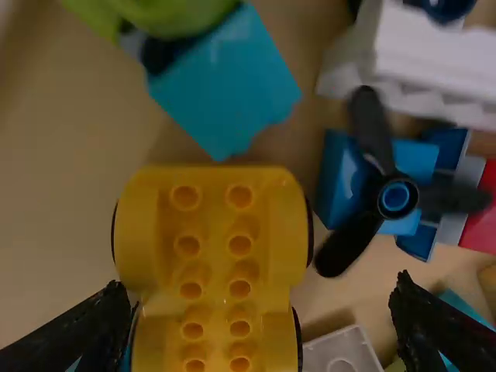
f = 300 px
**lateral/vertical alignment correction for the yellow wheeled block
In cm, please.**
left 0.7 cm; up 1.4 cm

